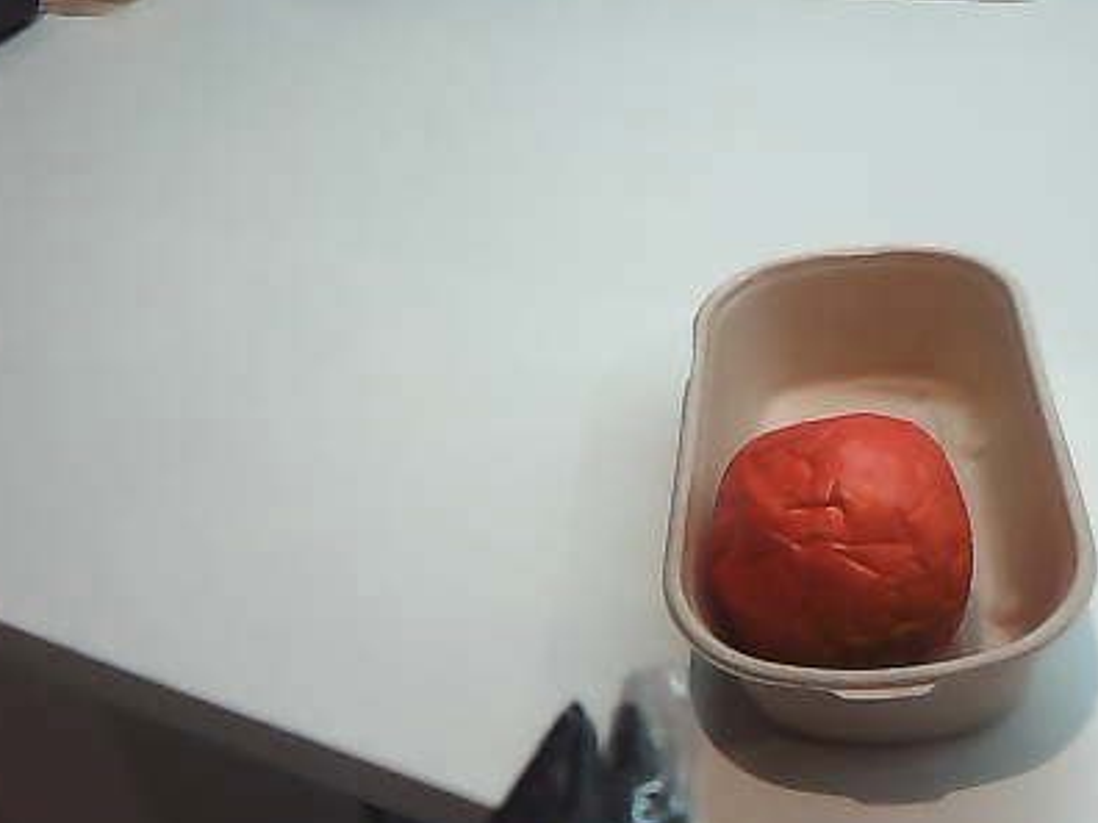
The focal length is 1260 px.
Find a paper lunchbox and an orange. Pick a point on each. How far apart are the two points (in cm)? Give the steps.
Paper lunchbox: pixel (1035, 491), depth ≈ 37.5 cm
Orange: pixel (838, 538), depth ≈ 31.9 cm
Gap in the image plane ≈ 6.3 cm
Depth gap = 37.5 - 31.9 = 5.6 cm
Distance = √(gap in the image plane² + depth gap²) = √(6.3² + 5.6²) = 8.4 cm
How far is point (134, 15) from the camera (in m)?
0.934
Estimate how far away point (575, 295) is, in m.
0.547
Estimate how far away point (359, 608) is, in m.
0.411
